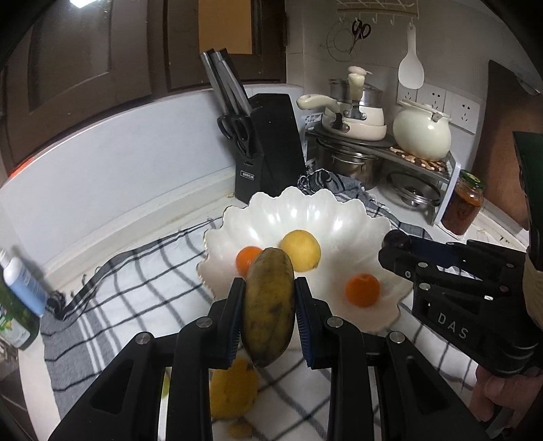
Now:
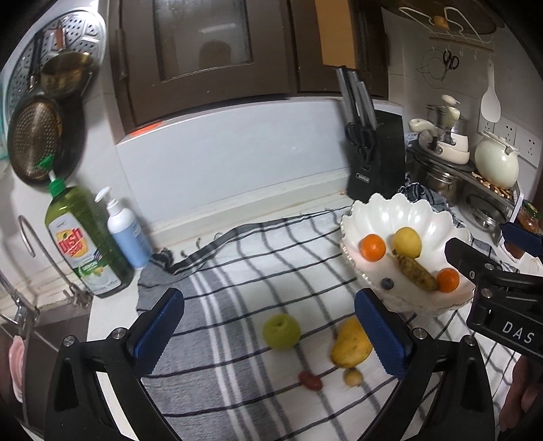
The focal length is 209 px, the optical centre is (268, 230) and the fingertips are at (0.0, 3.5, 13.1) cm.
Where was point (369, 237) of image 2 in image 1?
[245, 251]
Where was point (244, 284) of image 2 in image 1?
[119, 324]
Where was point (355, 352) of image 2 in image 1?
[229, 405]
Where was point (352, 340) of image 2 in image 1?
[223, 392]
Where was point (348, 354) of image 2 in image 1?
[223, 408]
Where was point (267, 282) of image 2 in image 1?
[139, 320]
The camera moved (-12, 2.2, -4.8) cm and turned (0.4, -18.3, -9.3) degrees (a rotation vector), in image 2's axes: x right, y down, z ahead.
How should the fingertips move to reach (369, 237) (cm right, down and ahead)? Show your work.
Match in image 1: (245, 251)
Lens distortion: too large to triangulate
Depth ≈ 32.7 cm
Right of the camera ≈ 17.1 cm
Down from the camera ≈ 1.2 cm
Offset = (right, down, depth) - fingertips = (17.1, 1.2, 32.7) - (0.0, 3.5, 13.1) = (17.1, -2.3, 19.6) cm
Between the fingers? no
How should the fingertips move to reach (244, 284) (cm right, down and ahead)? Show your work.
Match in image 1: (119, 324)
Lens distortion: too large to triangulate
Depth ≈ 34.2 cm
Right of the camera ≈ -4.2 cm
Down from the camera ≈ 9.0 cm
Offset = (right, down, depth) - fingertips = (-4.2, 9.0, 34.2) - (0.0, 3.5, 13.1) = (-4.2, 5.5, 21.1) cm
Between the fingers? no
